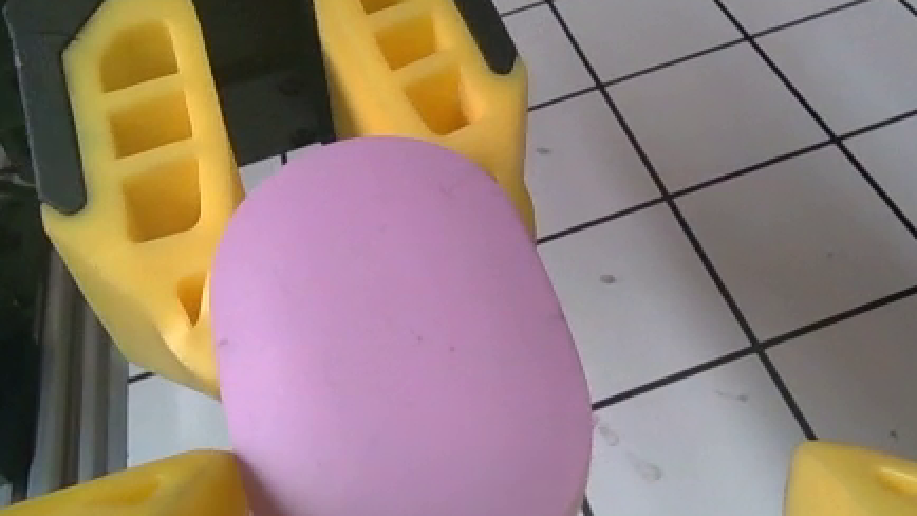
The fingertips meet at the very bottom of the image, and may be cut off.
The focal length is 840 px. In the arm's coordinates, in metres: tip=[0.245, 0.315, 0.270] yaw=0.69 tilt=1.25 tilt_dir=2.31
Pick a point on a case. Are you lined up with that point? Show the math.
Case: pixel (394, 388)
Going straight down, the gripper lands at: (516, 492)
Offset right in the picture ~ -0.011 m
Offset up in the picture ~ 0.005 m
Picture right, in the arm's axes = (cos(yaw), sin(yaw)) = (cos(0.69), sin(0.69)) = (0.771, 0.637)
Picture up, in the arm's axes = (-sin(yaw), cos(yaw)) = (-0.637, 0.771)
Move = offset right * picture right + offset up * picture up = -0.011 * (0.771, 0.637) + 0.005 * (-0.637, 0.771) = (-0.012, -0.003) m
New position = tip + move = (0.245, 0.315) + (-0.012, -0.003) = (0.233, 0.312) m
Length of the move = sqrt((-0.012)**2 + (-0.003)**2) = 0.012 m
Lined up (within 0.02 m)? 0.012 < 0.02, so yes
